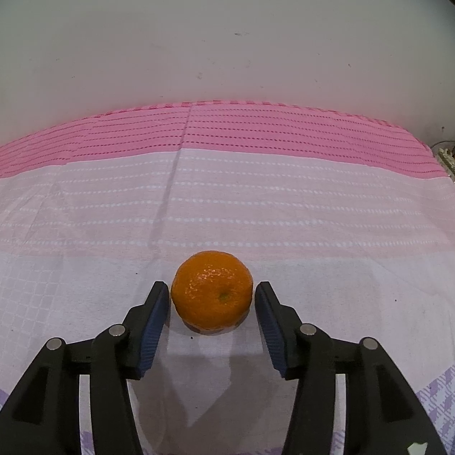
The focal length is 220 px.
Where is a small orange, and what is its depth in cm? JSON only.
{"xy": [211, 290], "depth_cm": 10.0}
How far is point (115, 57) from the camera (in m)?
0.241
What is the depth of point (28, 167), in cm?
22.9
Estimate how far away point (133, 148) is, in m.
0.232
